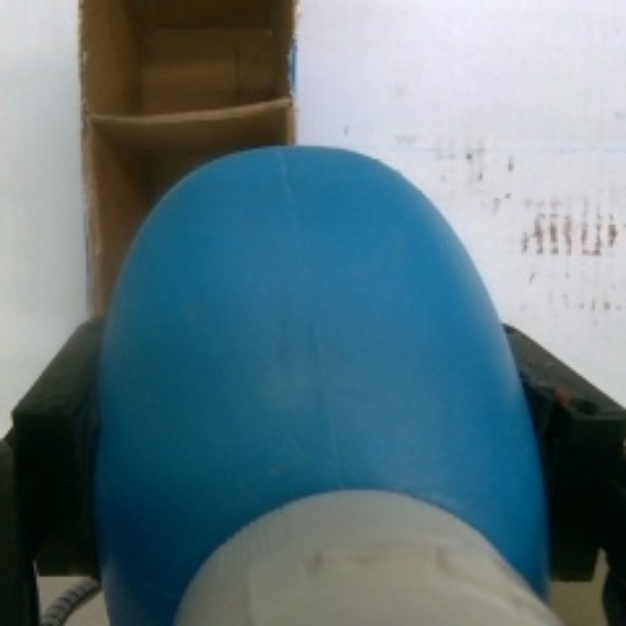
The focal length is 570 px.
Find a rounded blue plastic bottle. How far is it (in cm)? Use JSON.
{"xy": [309, 374], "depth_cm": 7.0}
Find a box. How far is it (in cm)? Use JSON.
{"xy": [186, 58], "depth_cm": 41.0}
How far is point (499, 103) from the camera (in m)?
0.42
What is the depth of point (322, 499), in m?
0.06
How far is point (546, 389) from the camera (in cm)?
8.2
